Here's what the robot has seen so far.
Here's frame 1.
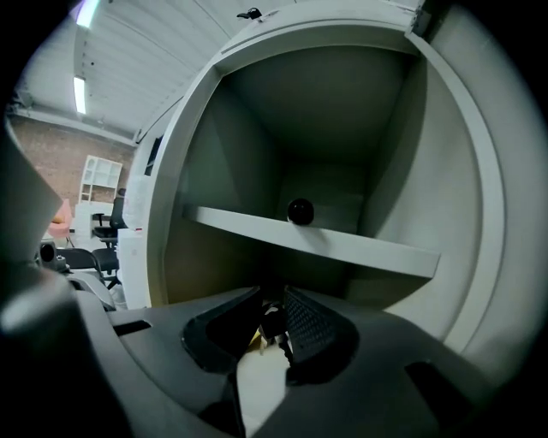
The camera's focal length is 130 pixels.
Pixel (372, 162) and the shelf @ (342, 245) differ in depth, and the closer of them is the shelf @ (342, 245).
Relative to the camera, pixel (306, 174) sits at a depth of eighteen inches.
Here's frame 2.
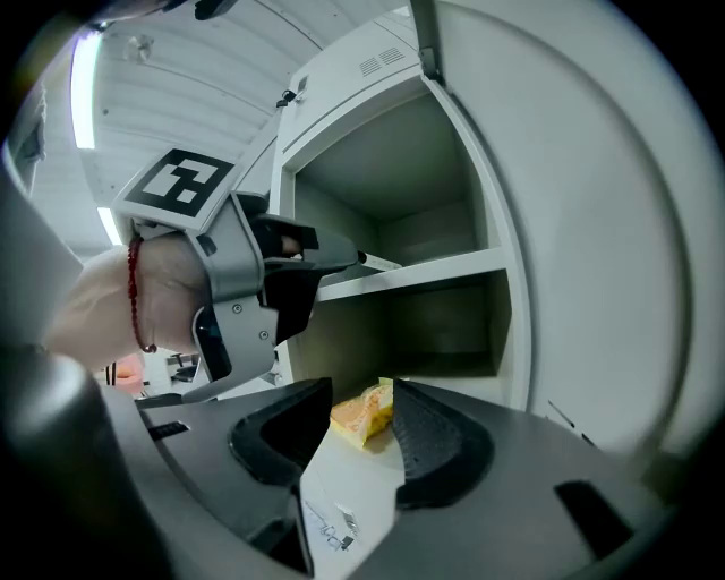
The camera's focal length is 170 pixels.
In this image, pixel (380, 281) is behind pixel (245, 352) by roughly four inches.
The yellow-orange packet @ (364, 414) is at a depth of eight inches.
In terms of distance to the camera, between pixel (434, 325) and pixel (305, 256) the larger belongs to pixel (434, 325).
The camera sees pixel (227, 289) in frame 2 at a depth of three inches.
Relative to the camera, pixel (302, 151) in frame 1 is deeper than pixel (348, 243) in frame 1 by twelve inches.
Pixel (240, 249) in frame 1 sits thirteen inches from the camera.
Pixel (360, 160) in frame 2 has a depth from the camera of eleven inches.
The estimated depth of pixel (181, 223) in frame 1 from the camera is seven inches.
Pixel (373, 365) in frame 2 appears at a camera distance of seventeen inches.
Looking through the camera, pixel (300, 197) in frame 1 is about eighteen inches away.
